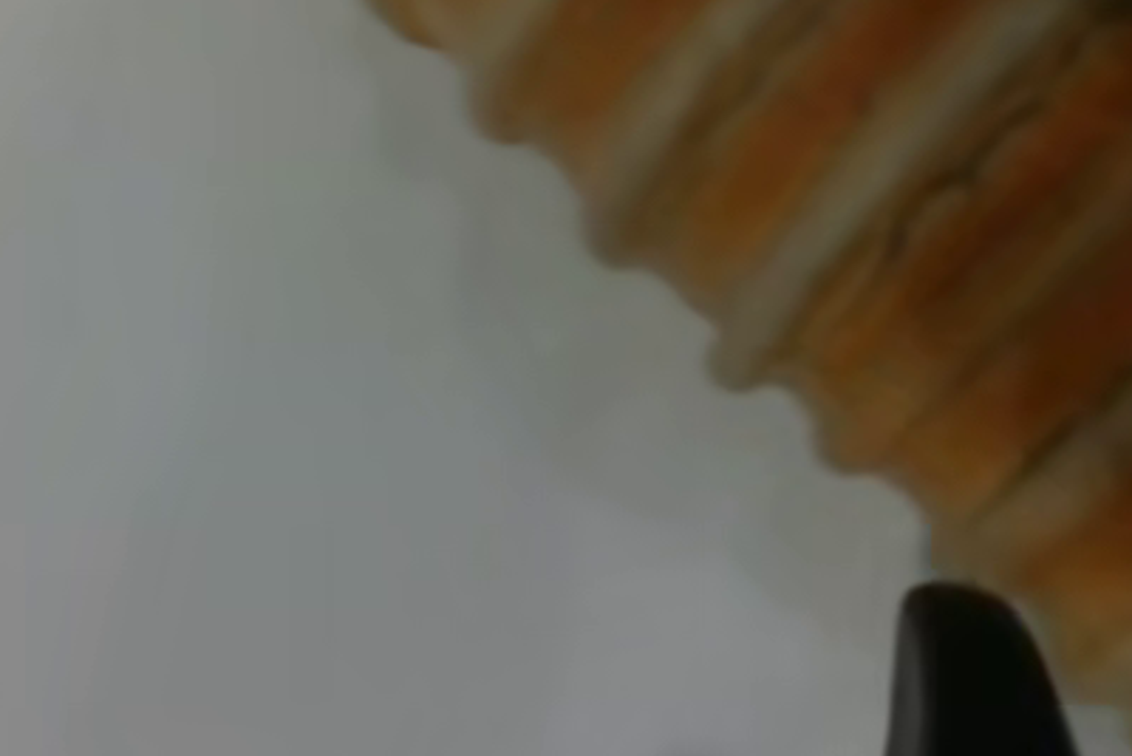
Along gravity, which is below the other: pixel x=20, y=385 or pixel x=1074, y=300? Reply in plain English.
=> The one that's lower is pixel x=20, y=385.
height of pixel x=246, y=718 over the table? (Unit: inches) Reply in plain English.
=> Relative to the table, the height of pixel x=246, y=718 is 0.0 inches.
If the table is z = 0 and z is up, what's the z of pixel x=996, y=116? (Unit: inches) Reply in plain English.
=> Relative to the table, the height of pixel x=996, y=116 is 1.7 inches.
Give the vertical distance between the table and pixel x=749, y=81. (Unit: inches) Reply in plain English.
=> Pixel x=749, y=81 is 1.6 inches above the table.
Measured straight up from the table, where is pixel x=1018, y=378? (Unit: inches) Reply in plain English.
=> Pixel x=1018, y=378 is 1.7 inches above the table.
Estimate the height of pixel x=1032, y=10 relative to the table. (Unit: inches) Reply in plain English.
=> Measured up from the table, pixel x=1032, y=10 is at 1.6 inches.
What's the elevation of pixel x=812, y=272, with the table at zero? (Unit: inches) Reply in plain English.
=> Pixel x=812, y=272 is 1.6 inches above the table.
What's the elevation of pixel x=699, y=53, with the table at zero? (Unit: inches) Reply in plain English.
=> Relative to the table, the height of pixel x=699, y=53 is 1.6 inches.
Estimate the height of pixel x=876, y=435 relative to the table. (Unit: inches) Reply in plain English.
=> Relative to the table, the height of pixel x=876, y=435 is 1.3 inches.
